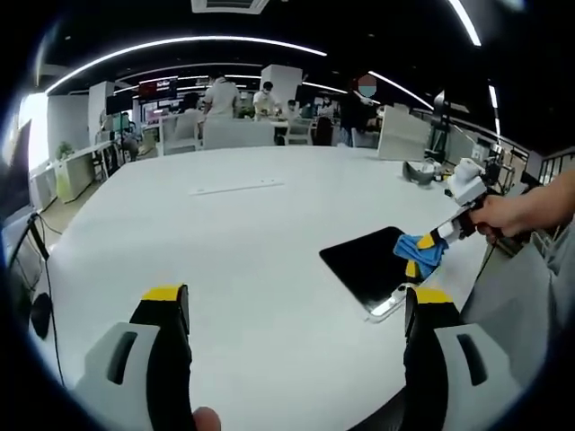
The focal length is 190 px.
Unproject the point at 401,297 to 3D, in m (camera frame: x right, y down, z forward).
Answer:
(0.171, 0.132, 0.251)

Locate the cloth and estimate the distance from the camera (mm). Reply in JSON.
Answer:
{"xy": [416, 250], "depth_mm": 325}

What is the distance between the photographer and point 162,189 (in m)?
0.572

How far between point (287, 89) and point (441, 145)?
412.6cm

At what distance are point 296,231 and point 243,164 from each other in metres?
0.566

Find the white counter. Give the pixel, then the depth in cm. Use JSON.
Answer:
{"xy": [234, 251], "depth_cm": 33.7}

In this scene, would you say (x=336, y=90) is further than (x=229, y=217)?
Yes

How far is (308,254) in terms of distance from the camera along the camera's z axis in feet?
1.131

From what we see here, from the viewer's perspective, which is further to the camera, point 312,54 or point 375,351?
point 312,54

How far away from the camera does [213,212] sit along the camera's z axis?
46.1cm

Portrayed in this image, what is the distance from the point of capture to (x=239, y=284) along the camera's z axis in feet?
0.898

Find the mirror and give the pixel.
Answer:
(368, 262)

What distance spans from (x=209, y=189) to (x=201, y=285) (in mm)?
397

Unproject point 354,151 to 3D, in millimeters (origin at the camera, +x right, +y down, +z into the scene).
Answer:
(469, -504, 1386)

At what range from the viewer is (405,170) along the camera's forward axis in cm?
82.2

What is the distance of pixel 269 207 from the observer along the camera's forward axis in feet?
1.634

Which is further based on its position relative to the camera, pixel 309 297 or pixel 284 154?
pixel 284 154

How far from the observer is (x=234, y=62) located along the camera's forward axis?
3.686 m

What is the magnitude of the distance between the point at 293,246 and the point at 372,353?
0.789 feet

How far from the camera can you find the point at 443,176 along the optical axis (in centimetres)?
91.5
